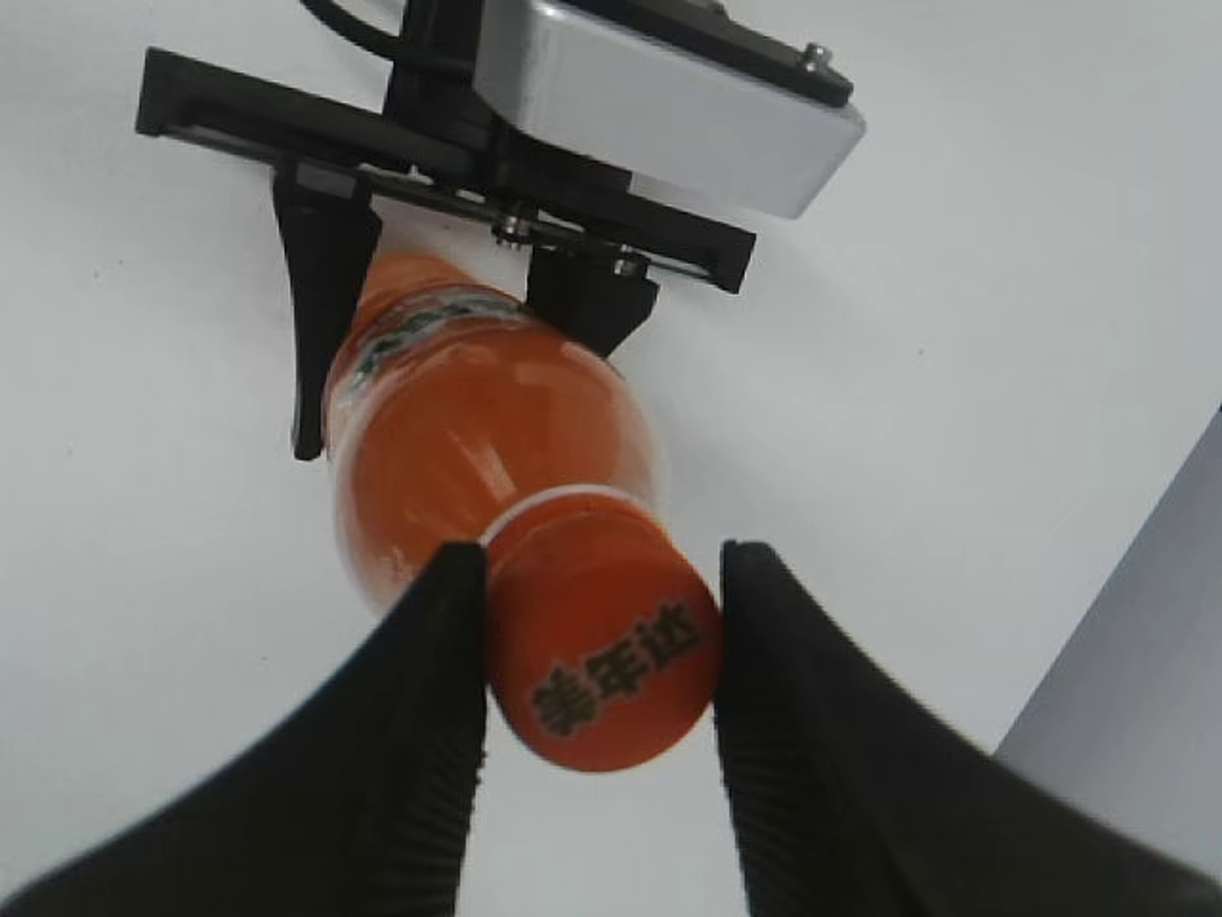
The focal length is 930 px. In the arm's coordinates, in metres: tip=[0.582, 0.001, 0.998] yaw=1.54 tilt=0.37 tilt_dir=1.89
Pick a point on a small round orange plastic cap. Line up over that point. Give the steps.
Small round orange plastic cap: at (602, 660)
Going straight down, the gripper lands at: (606, 619)
Offset right in the picture ≈ -0.005 m
Offset up in the picture ≈ 0.002 m
Picture right, in the arm's axes = (cos(yaw), sin(yaw)) = (cos(1.54), sin(1.54)) = (0.031, 1.000)
Picture up, in the arm's axes = (-sin(yaw), cos(yaw)) = (-1.000, 0.031)
Move = offset right × picture right + offset up × picture up = -0.005 × (0.031, 1.000) + 0.002 × (-1.000, 0.031) = (-0.002, -0.005) m
Goal = tip + move = (0.582, 0.001) + (-0.002, -0.005) = (0.580, -0.004) m
Length of the move = √((-0.002)² + (-0.005)²) = 0.005 m
Lined up to begin with (within 0.02 m)? 0.005 < 0.02, so yes
